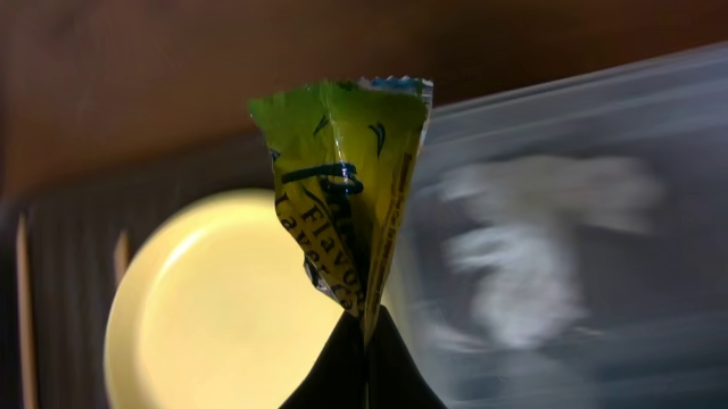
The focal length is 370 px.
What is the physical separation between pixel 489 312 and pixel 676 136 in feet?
0.506

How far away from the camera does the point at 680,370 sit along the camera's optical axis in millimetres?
211

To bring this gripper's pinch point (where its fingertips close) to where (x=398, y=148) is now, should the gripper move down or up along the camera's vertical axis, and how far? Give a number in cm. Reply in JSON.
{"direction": "up", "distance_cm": 4.7}

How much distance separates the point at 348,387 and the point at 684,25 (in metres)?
0.312

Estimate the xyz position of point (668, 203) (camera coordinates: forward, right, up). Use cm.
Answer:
(21.5, 18.1, -0.1)

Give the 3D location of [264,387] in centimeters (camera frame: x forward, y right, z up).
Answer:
(24.2, -6.3, -12.2)

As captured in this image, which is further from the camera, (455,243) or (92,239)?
(92,239)

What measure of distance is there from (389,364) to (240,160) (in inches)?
8.86

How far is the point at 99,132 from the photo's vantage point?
28.9cm

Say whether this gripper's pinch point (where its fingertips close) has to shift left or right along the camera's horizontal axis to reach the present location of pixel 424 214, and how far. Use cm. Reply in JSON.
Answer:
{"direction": "right", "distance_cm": 4.2}

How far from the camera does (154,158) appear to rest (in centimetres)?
27.7

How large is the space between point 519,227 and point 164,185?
245 millimetres

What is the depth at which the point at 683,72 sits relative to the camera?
228 millimetres

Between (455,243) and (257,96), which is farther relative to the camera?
(257,96)

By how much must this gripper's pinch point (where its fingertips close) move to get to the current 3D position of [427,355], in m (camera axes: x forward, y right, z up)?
(0.134, 0.042, -0.060)

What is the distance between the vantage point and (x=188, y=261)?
0.838 feet

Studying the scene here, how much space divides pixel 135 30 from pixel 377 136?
1.019ft

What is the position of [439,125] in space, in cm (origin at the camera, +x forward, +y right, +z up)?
(24.9, 5.3, 5.2)

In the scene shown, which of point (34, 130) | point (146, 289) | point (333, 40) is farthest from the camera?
point (34, 130)

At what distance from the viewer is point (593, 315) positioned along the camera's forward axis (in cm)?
21.4

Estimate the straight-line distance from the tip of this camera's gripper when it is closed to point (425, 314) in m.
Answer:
0.146

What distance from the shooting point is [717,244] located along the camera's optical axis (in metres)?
0.215

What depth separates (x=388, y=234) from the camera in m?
0.084

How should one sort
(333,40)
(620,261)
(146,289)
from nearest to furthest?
(620,261) → (146,289) → (333,40)

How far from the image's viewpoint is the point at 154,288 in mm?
252

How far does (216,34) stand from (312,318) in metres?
0.227

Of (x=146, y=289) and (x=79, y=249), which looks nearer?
(x=146, y=289)
